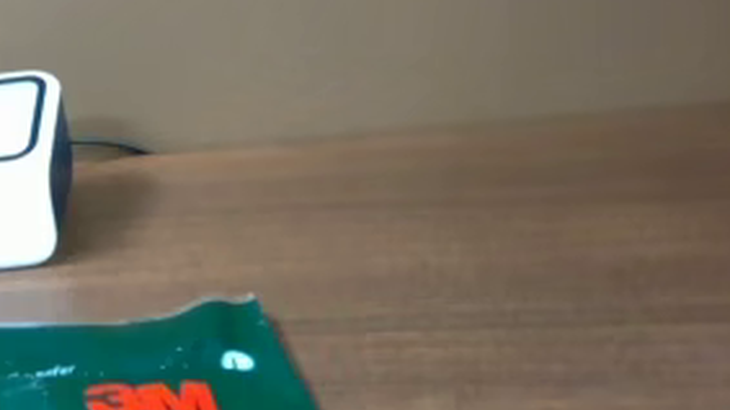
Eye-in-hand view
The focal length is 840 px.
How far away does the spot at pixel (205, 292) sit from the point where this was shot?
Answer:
18.1 inches
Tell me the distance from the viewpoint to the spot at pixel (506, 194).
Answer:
21.6 inches
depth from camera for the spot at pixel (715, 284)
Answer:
17.9 inches
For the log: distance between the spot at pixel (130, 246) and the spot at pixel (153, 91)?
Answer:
5.8 inches
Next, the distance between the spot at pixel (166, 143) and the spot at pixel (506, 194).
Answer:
9.9 inches
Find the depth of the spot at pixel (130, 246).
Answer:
20.0 inches
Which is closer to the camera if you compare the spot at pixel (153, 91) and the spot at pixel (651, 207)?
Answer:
the spot at pixel (651, 207)
